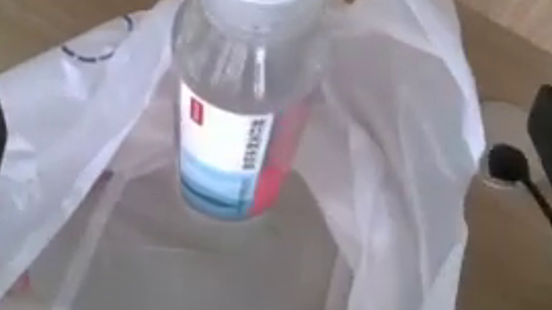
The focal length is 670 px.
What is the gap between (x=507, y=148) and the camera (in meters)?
0.41

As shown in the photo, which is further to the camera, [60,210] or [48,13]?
[48,13]

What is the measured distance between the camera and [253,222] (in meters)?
0.35

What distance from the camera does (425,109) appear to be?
28.0 centimetres

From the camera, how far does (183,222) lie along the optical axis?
35.3cm

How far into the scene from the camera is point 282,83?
0.780 feet

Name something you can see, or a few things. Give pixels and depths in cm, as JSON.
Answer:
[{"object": "bottle", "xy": [245, 89], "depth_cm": 23.6}]

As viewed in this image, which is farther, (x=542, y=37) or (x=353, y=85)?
(x=542, y=37)

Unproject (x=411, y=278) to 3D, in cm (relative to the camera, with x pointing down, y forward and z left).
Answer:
(4.9, 27.6, -5.4)

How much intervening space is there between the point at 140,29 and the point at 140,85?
23 millimetres

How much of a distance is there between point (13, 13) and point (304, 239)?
231 millimetres

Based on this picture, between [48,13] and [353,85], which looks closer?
[353,85]

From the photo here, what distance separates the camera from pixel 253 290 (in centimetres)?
34.1

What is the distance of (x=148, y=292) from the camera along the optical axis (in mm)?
335

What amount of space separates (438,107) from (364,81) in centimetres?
3.8

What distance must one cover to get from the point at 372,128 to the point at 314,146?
3.3cm

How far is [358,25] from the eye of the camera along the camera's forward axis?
0.28 metres

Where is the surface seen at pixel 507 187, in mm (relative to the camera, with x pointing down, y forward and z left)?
(19, 399, -132)
